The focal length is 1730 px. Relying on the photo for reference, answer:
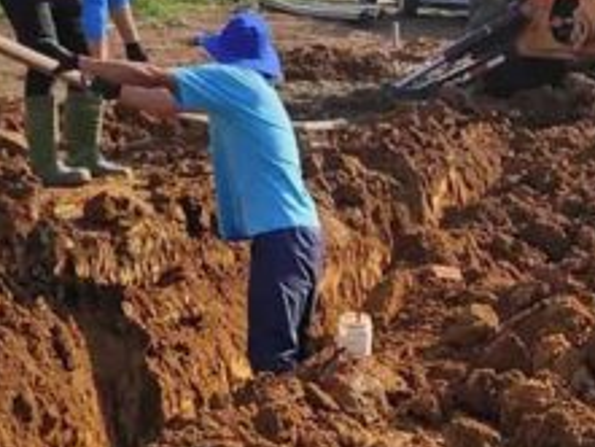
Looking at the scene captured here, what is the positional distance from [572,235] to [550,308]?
2.07 m

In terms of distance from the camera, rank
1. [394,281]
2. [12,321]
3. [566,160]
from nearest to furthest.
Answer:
[12,321] < [394,281] < [566,160]

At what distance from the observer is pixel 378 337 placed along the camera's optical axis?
23.2 ft

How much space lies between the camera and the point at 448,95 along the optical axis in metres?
11.5

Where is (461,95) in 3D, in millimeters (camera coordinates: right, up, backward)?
(1083, 844, -11515)

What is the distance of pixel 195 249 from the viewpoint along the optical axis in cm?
712

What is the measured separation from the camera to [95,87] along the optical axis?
7422mm

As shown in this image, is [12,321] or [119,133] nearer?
[12,321]

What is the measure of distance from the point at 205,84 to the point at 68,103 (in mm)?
2333

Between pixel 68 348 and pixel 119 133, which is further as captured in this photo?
pixel 119 133

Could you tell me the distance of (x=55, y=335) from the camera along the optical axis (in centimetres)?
623

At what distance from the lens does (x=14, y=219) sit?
21.0ft

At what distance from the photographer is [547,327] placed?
6052mm

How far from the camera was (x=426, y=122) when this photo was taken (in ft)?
32.5

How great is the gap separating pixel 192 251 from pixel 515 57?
5056 millimetres

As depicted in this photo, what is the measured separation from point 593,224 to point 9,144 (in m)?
3.22

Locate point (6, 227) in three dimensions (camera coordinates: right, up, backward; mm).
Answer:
(-1077, -15, -6370)

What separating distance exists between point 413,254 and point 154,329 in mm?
1948

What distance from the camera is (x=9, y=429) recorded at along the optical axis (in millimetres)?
5774

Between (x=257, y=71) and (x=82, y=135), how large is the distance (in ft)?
6.87

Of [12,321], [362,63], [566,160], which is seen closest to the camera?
[12,321]

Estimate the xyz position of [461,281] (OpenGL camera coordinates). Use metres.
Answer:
(0.73, -0.26, -7.73)

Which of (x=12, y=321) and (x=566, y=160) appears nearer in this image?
(x=12, y=321)
